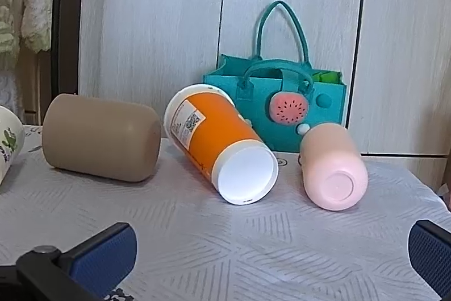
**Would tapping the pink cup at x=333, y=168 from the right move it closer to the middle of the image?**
Yes

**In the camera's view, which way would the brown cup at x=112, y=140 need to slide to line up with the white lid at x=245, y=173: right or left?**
Right

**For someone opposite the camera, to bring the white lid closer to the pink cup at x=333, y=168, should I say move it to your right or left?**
Left

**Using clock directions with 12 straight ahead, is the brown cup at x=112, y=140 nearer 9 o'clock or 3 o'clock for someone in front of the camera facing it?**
3 o'clock

